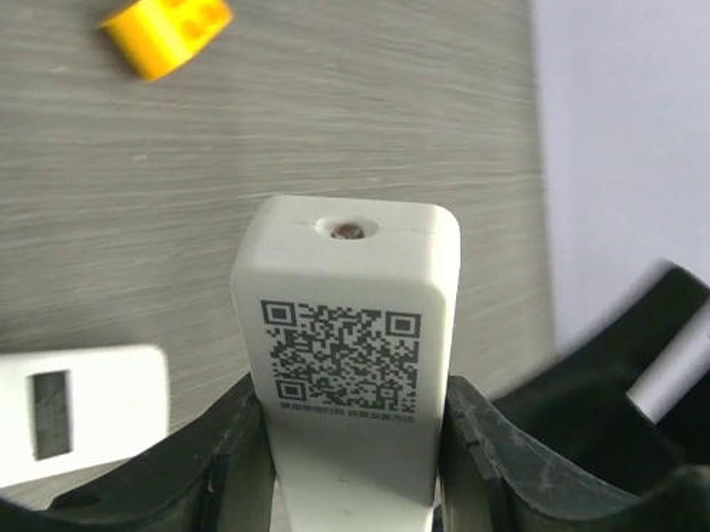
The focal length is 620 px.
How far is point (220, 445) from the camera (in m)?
0.095
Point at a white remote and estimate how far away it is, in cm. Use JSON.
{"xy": [349, 263], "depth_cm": 9.3}
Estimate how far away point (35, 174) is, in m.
0.277
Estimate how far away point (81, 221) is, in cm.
29.5
